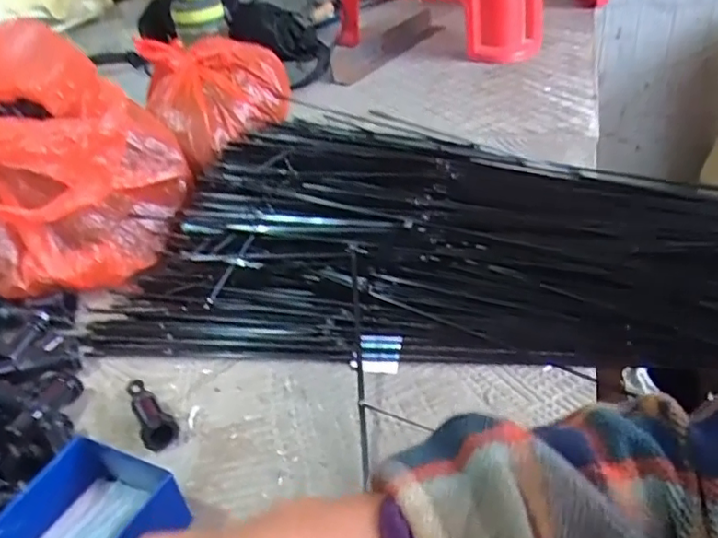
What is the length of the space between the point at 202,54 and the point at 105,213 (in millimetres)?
278

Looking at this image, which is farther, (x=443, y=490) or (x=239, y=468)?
(x=239, y=468)

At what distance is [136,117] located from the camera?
0.683 meters

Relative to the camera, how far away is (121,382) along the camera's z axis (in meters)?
0.475

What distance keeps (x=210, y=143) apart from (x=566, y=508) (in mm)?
555

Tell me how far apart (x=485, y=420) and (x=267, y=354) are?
23.1 centimetres

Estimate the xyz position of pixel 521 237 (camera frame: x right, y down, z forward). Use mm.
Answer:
(133, -26, 491)

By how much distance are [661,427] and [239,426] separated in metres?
0.268

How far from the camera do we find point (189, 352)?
1.611 feet

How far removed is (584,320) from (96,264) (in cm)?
42.8

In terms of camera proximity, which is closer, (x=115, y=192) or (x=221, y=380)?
(x=221, y=380)

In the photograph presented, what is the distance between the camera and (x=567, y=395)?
406 millimetres

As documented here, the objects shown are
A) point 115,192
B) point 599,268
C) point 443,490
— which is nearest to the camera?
point 443,490

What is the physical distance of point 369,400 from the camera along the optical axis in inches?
16.82

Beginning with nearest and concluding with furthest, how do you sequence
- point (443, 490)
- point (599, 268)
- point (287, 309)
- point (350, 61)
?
point (443, 490)
point (599, 268)
point (287, 309)
point (350, 61)

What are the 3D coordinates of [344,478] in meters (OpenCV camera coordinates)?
(-0.009, 0.131, 0.377)

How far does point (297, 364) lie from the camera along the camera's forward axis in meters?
0.463

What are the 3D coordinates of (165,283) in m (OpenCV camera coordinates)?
(-0.174, 0.013, 0.541)

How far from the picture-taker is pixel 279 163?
0.599 metres

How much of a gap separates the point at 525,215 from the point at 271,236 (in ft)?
0.733

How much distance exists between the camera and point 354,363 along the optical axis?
45.4 centimetres

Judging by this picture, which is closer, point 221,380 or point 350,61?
point 221,380

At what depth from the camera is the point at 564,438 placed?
286 millimetres
